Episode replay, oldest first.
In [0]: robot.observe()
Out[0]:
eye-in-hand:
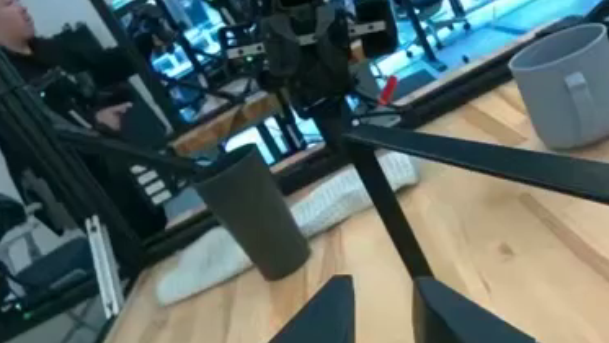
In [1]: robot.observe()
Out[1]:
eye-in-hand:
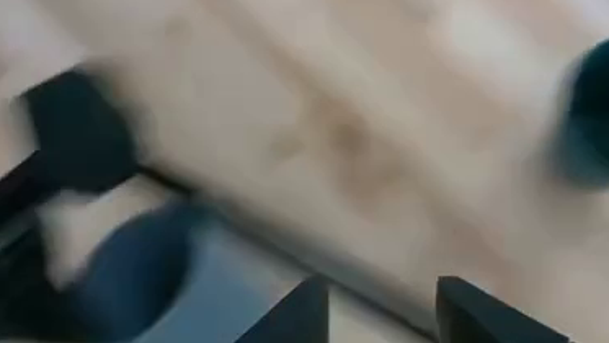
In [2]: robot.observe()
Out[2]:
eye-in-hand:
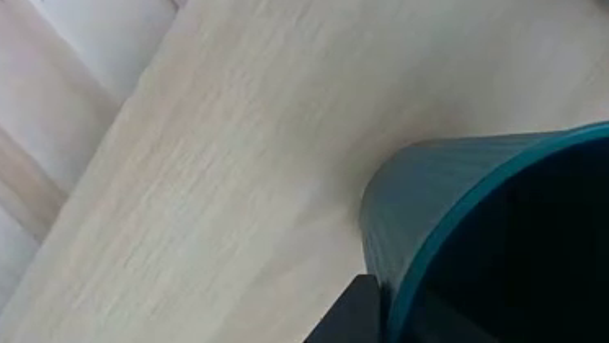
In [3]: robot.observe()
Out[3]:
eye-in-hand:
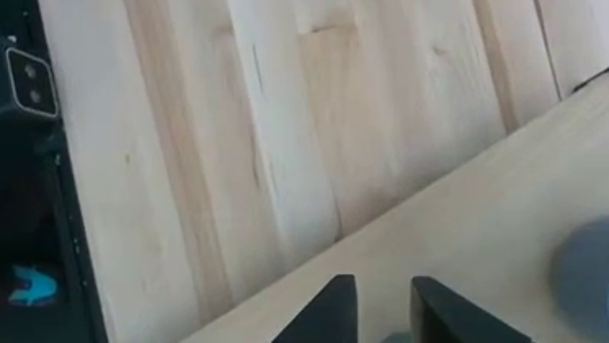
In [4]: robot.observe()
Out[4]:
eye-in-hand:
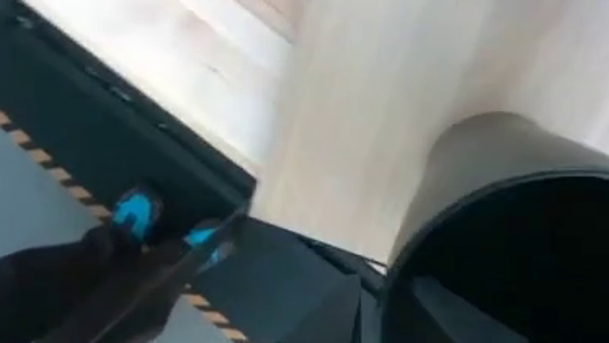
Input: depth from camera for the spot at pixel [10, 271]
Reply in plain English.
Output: Seen from the camera, the spot at pixel [10, 271] lies at a depth of 98.0 cm.
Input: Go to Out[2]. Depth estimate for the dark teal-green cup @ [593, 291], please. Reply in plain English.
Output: The dark teal-green cup @ [593, 291] appears at a camera distance of 13.9 cm.
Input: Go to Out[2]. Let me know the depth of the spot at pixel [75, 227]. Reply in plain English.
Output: The spot at pixel [75, 227] lies at roughly 19.5 cm from the camera.
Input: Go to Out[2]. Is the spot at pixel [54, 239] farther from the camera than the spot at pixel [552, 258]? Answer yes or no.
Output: yes
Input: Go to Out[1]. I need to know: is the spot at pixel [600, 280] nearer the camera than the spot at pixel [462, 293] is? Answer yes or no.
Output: no
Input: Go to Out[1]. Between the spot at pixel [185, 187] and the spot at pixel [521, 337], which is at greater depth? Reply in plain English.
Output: Seen from the camera, of the spot at pixel [185, 187] and the spot at pixel [521, 337] the further one is the spot at pixel [185, 187].
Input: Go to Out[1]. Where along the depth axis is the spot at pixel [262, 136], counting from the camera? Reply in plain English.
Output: The z-distance from the camera to the spot at pixel [262, 136] is 42.3 cm.
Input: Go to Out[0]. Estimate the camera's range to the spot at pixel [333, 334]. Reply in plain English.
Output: The picture puts the spot at pixel [333, 334] at a depth of 7.6 cm.
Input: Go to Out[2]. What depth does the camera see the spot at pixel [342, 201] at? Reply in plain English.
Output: The spot at pixel [342, 201] lies at roughly 19.6 cm from the camera.
